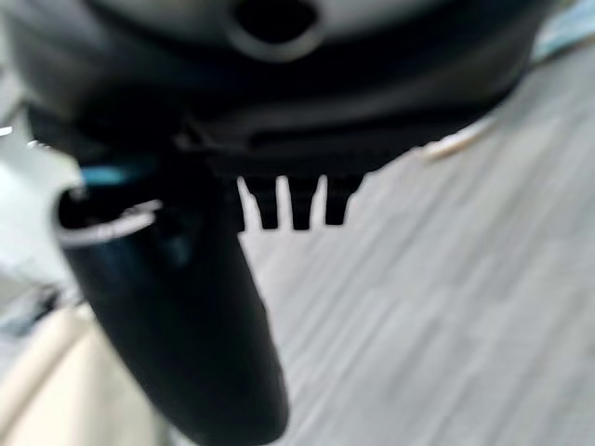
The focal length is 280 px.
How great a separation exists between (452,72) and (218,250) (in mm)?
60

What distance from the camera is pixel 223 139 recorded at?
0.063 metres

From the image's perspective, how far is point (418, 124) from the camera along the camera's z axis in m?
0.063

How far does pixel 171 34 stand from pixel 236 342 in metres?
0.067

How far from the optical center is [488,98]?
0.061 metres

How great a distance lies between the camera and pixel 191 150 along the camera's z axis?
0.064m

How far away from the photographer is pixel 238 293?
0.070 m

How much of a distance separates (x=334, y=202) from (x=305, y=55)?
106mm

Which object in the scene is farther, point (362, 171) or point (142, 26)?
point (362, 171)

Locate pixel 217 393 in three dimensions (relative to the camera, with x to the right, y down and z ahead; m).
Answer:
(-0.022, 0.044, 0.076)

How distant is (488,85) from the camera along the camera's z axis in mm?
58

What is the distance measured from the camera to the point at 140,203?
0.064 metres

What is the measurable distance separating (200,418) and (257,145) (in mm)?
76

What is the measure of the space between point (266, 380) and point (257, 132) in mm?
69

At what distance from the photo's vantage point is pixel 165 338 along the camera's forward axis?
0.064 meters

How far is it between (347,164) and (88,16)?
63 millimetres

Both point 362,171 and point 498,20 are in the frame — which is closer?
point 498,20

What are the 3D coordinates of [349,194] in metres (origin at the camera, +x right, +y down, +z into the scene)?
(0.028, -0.020, 0.150)

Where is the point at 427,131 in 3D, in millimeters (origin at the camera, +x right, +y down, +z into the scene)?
(30, -24, 65)

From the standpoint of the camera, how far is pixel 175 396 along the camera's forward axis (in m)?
0.073
